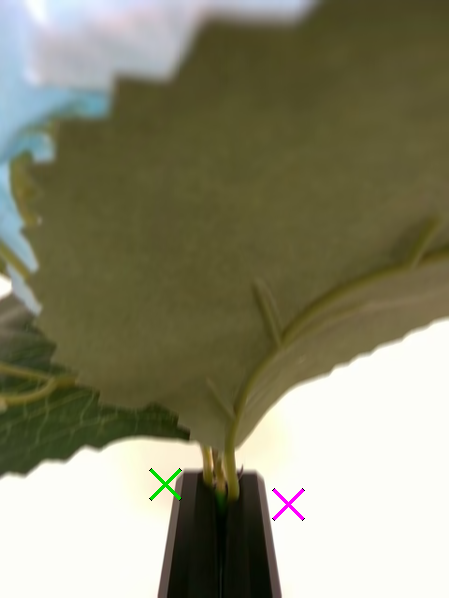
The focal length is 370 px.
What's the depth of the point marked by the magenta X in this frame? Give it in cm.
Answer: 31.8 cm.
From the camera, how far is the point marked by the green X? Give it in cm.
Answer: 29.3 cm.
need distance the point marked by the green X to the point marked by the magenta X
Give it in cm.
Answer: 11.1 cm.
